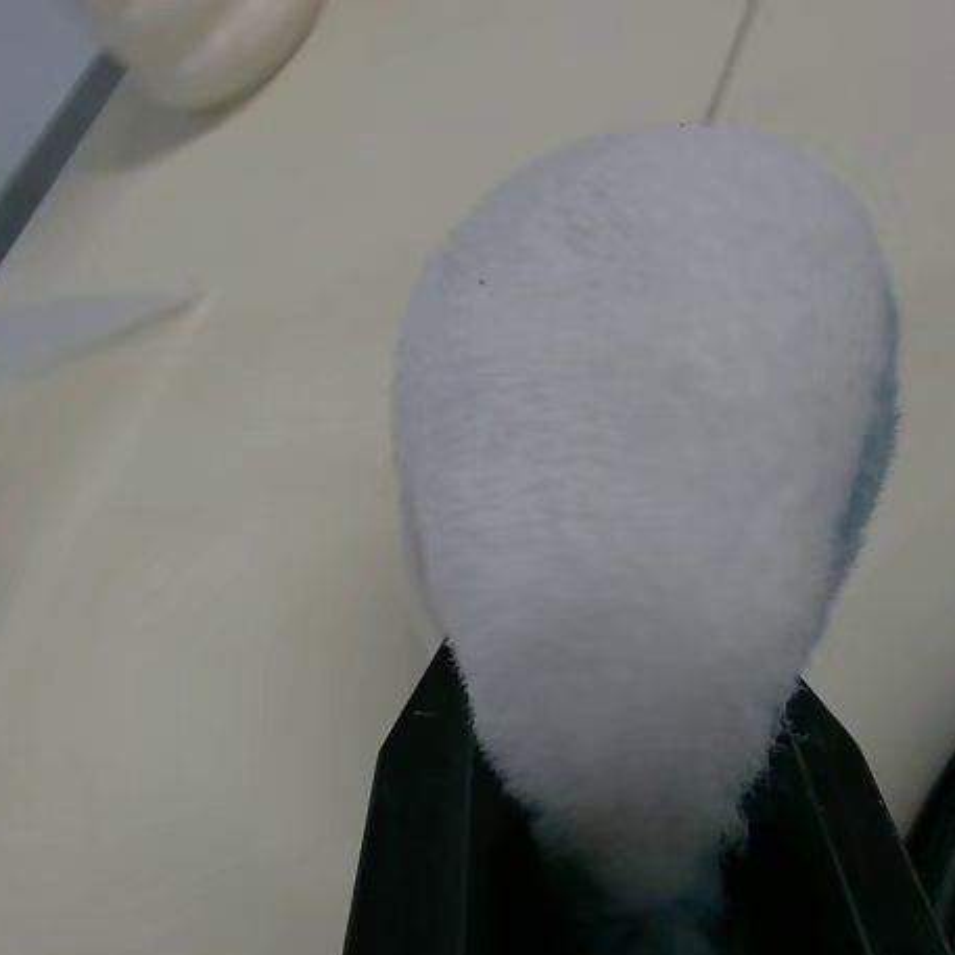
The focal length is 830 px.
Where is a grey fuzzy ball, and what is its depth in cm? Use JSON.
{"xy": [646, 479], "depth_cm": 5.7}
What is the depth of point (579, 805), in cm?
6.1
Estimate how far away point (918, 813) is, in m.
0.114
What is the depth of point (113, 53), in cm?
31.8
